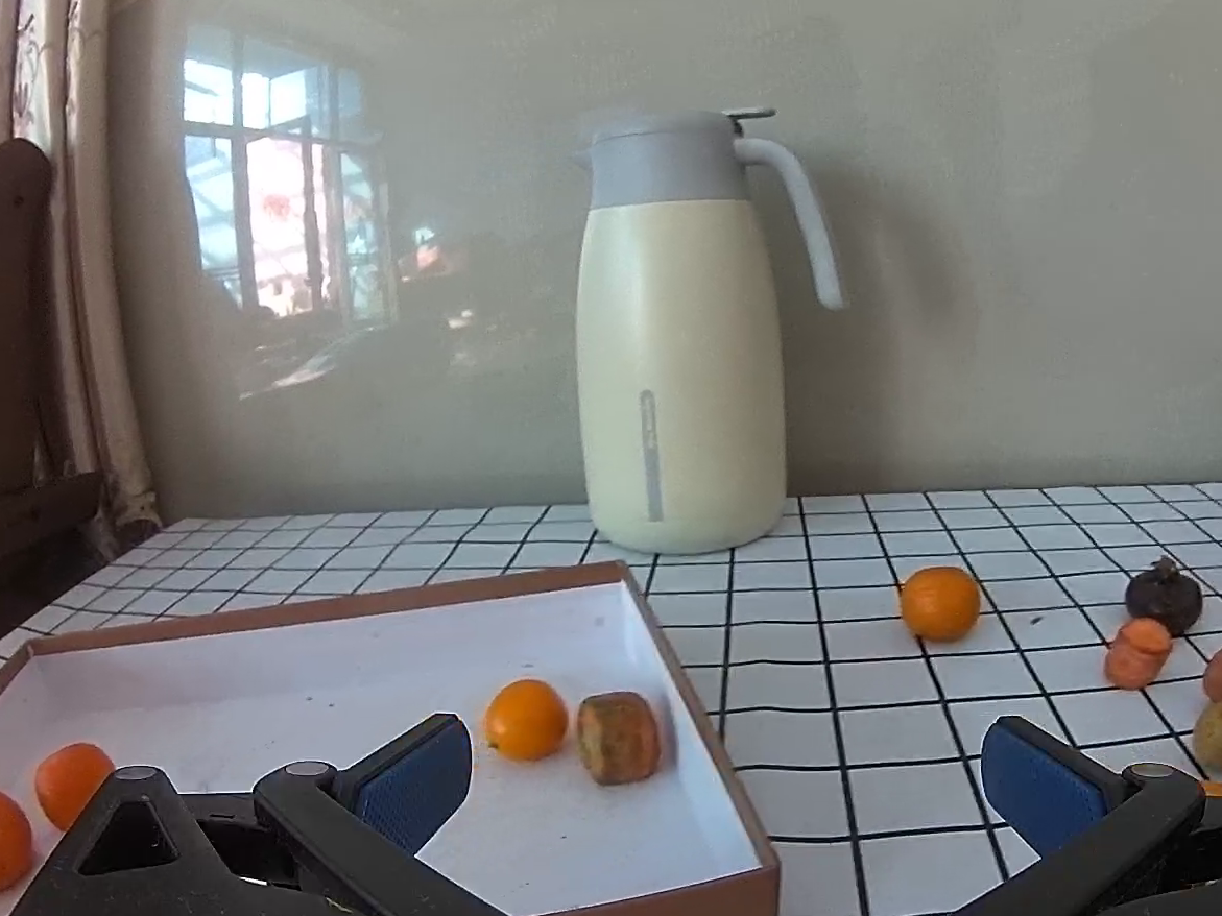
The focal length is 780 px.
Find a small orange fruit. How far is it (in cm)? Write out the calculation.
Location: (529, 715)
Endpoints: (491, 702), (563, 738)
Size in the image = √((563 - 491)² + (738 - 702)²) = 80 px
True size ≈ 3.1 cm
Distance from the camera = focal length · true size / size in the image = 780 · 3.1 / 80 = 30.2 cm
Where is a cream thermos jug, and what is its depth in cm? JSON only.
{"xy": [679, 338], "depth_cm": 44.6}
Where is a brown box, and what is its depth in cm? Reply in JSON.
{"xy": [216, 700], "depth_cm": 32.1}
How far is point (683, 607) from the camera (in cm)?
42.3
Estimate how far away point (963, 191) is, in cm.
53.8
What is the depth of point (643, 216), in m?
0.430
